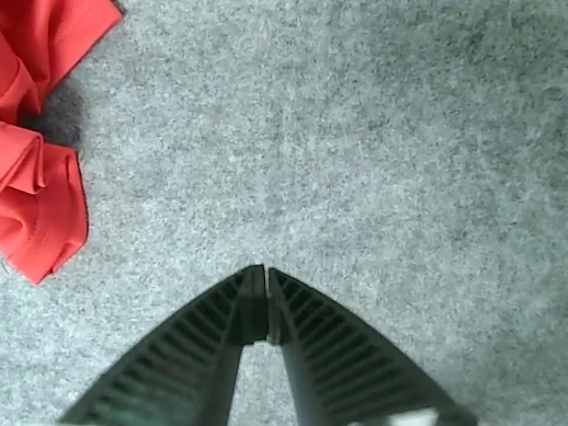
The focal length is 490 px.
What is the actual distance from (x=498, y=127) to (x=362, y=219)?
0.235 feet

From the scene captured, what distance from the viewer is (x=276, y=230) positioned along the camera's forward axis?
232 millimetres

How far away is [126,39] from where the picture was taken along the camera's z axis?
0.214m

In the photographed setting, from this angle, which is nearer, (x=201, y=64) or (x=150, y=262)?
(x=201, y=64)

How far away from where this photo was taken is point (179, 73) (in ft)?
0.710

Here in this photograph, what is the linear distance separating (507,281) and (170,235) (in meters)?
0.160

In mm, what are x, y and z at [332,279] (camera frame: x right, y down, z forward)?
(23, 32, 237)

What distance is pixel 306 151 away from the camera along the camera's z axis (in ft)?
0.728

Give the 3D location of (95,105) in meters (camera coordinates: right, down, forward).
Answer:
(-0.084, -0.048, 0.223)

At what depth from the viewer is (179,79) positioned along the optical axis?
21.7 centimetres

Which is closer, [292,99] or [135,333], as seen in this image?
[292,99]

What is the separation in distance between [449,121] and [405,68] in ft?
0.099

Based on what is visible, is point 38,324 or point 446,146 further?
point 38,324

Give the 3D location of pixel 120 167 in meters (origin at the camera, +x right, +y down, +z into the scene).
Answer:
(-0.076, -0.021, 0.230)

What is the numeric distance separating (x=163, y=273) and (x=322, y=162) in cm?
9.4

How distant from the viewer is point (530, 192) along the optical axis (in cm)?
22.1

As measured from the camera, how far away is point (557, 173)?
8.56 inches

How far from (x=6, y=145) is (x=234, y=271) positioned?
109mm

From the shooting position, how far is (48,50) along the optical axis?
21.2cm

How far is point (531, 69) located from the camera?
0.206 metres

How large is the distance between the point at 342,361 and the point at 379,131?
14.1 centimetres
